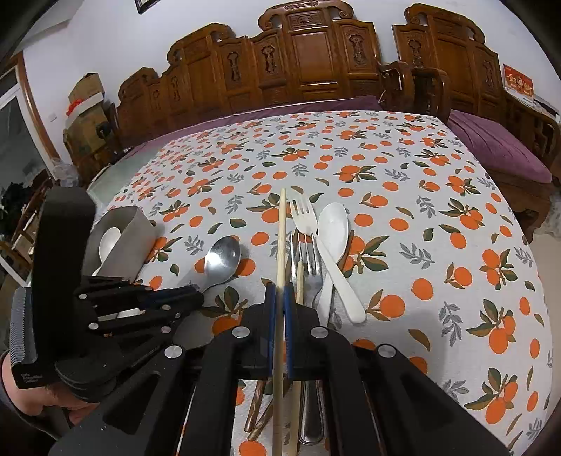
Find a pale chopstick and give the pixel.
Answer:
(282,237)

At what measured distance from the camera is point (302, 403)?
114mm

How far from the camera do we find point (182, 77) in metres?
1.05

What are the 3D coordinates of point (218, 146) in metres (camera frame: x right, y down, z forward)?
(-0.143, -0.211, 0.462)

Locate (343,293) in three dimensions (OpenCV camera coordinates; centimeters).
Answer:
(5.1, 4.5, 16.3)

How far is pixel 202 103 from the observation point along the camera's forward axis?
1138mm

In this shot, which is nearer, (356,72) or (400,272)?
(400,272)

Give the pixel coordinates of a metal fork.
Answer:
[308,266]

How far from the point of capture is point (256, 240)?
23.3 centimetres

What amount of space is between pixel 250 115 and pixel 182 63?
0.73 metres

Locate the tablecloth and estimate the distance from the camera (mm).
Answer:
[421, 209], 207 mm

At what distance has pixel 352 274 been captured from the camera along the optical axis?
179mm

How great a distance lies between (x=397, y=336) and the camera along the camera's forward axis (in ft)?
0.44

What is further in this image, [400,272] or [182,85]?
[182,85]

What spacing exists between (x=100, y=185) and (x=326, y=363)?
990 millimetres

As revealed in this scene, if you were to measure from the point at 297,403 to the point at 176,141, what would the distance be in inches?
29.66

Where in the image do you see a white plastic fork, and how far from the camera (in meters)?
(305, 216), 0.238 meters

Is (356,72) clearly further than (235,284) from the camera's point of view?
Yes

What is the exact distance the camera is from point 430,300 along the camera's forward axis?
14.2 cm

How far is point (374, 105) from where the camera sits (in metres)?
0.77

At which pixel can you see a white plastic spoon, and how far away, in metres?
(333, 228), 0.205 metres

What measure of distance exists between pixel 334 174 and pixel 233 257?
0.18 meters
